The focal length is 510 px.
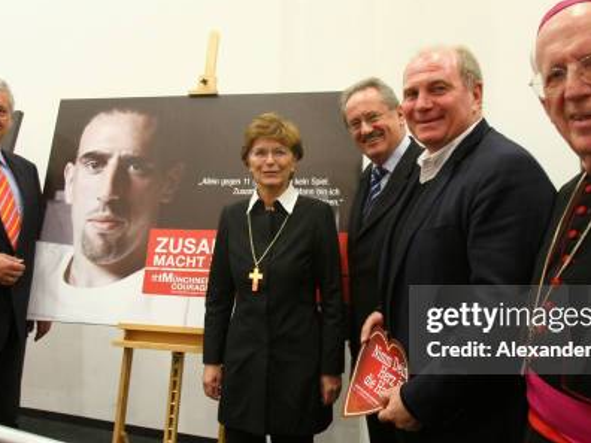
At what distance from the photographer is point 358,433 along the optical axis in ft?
8.92

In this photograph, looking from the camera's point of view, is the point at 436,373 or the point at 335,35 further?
the point at 335,35

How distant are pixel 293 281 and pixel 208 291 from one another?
1.24 feet

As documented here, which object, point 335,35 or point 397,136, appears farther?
point 335,35

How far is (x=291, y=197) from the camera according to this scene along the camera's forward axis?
1952 mm

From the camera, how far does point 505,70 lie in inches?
101

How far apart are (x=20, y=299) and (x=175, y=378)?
81cm

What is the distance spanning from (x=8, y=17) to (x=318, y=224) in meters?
3.27

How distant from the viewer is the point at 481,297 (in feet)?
3.53

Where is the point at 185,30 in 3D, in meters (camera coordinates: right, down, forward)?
(-0.69, -1.21, 3.36)

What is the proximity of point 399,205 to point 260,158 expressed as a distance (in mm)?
668

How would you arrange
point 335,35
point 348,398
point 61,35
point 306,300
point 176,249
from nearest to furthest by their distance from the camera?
1. point 348,398
2. point 306,300
3. point 176,249
4. point 335,35
5. point 61,35

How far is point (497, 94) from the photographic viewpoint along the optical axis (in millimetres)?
2577

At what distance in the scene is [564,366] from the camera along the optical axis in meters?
0.83

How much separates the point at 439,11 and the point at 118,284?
2093 mm

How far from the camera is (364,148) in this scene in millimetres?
1991

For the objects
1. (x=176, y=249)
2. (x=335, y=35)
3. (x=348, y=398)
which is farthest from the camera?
(x=335, y=35)

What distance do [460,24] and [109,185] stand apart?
6.30ft

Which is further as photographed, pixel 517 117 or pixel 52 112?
pixel 52 112

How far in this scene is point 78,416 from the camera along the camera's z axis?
3.61 metres

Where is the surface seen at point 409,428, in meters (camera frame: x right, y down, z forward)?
(0.27, 0.48, 1.16)

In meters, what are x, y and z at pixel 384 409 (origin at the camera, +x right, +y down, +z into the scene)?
(0.22, 0.47, 1.24)

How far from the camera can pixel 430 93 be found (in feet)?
4.39
